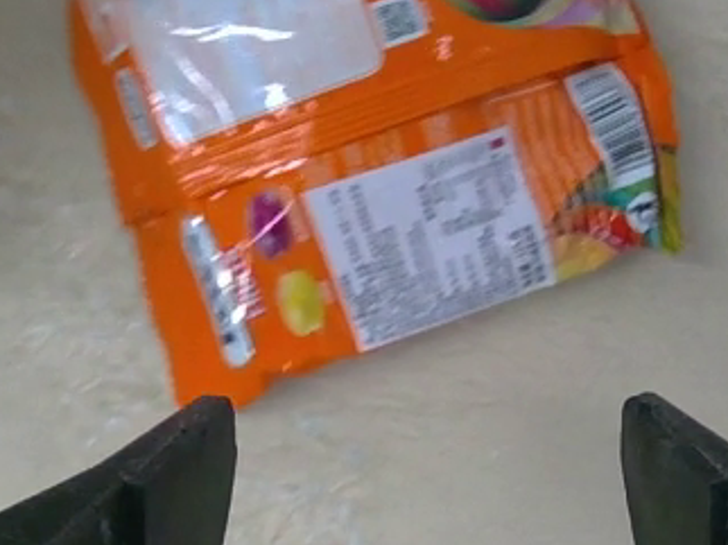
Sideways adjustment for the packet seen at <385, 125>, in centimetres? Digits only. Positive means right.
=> -1.1
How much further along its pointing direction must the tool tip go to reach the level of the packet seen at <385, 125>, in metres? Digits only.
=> 0.105
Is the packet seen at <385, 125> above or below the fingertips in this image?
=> above
